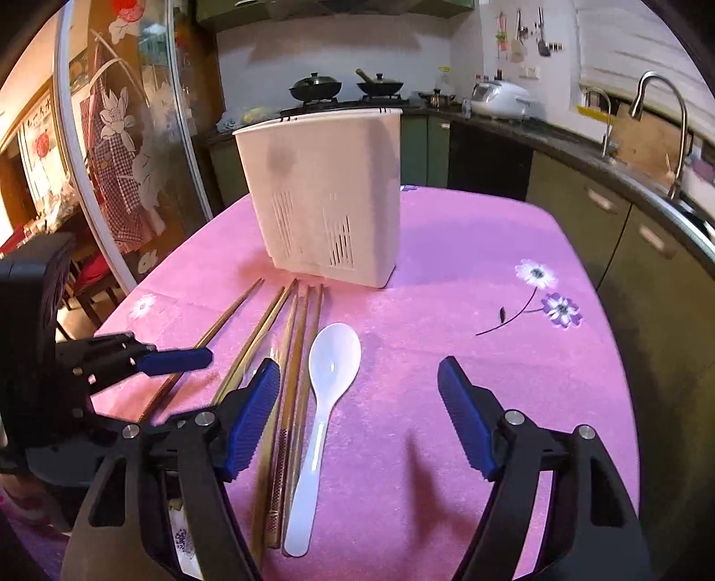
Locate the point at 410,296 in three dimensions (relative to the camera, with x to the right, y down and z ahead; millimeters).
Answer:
(51, 1, 253)

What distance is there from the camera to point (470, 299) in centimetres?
24.3

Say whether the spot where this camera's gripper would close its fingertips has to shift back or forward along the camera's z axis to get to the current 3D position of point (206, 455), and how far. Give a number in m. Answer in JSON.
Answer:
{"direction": "back", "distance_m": 0.072}

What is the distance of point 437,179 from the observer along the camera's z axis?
1.47m

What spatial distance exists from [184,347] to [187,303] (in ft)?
0.22

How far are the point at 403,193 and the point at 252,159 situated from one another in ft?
0.96

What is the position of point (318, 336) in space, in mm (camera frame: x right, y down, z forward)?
(-28, 32, 211)

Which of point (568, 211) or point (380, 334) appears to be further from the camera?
point (568, 211)

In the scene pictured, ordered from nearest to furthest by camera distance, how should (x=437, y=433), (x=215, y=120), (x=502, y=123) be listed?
(x=437, y=433) < (x=502, y=123) < (x=215, y=120)

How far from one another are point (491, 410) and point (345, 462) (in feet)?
0.36

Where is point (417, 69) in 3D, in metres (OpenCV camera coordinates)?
(0.475, -1.715, 1.526)

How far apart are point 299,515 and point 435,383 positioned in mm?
128

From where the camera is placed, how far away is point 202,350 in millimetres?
181

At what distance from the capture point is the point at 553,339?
0.20 metres

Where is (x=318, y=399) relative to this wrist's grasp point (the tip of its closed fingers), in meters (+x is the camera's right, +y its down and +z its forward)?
(-0.026, 0.034, 0.047)

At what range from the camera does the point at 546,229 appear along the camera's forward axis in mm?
337

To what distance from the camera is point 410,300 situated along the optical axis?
0.819 feet

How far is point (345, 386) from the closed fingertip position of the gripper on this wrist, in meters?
0.06

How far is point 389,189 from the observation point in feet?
0.66

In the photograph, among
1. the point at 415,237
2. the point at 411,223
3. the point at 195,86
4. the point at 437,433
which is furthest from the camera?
the point at 195,86

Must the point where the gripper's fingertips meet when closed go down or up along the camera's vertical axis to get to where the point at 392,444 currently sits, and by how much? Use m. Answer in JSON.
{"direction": "down", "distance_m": 0.057}

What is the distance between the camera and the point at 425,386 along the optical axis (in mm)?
184

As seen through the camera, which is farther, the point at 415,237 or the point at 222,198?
the point at 222,198

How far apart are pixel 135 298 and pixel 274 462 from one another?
1.007ft

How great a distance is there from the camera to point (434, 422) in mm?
162

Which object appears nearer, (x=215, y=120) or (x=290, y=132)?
(x=290, y=132)

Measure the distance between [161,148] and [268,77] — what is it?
113.8cm
